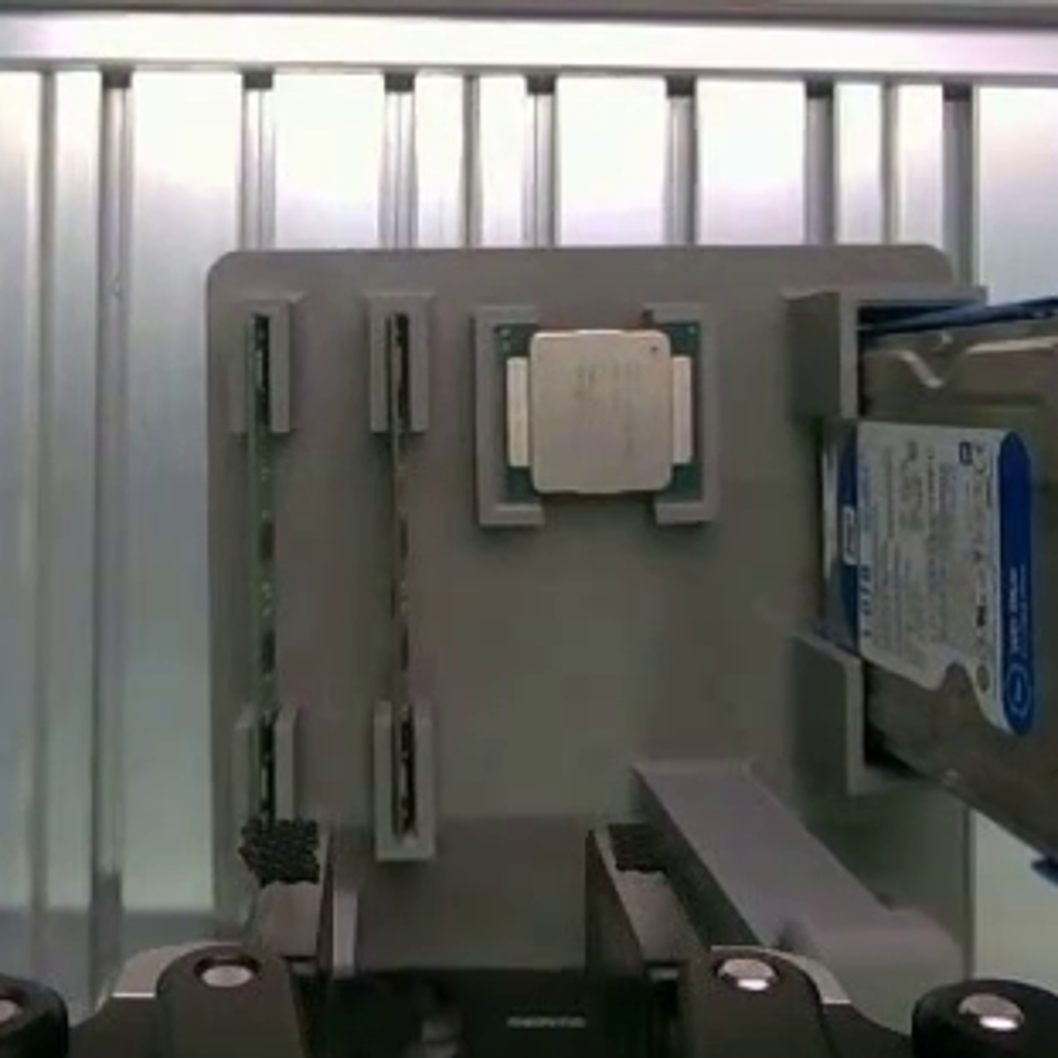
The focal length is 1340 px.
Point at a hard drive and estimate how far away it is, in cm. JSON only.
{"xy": [995, 569], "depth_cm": 26.7}
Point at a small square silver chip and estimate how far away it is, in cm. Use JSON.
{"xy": [593, 416], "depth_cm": 35.6}
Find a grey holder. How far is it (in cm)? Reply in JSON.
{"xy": [586, 658], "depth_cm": 36.7}
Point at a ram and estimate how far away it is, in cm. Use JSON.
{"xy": [399, 556], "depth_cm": 36.3}
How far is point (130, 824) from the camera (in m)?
0.371
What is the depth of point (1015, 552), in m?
0.258
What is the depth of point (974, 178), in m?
0.382
